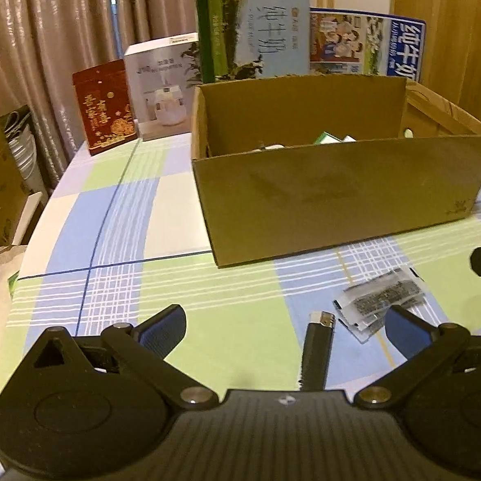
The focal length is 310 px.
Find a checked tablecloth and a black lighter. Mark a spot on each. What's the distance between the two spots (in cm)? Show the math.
Checked tablecloth: pixel (138, 235), depth ≈ 35.1 cm
Black lighter: pixel (317, 349), depth ≈ 24.0 cm
Offset in the image plane ≈ 23.0 cm
Depth offset = 35.1 - 24.0 = 11.1 cm
Straight-line distance = √(offset in the image plane² + depth offset²) = √(23.0² + 11.1²) = 25.5 cm
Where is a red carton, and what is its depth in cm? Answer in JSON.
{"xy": [103, 104], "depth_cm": 46.0}
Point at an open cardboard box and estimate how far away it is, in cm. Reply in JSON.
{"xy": [335, 194], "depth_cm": 28.3}
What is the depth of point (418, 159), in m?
0.276
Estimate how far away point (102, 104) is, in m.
0.457
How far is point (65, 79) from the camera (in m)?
1.045
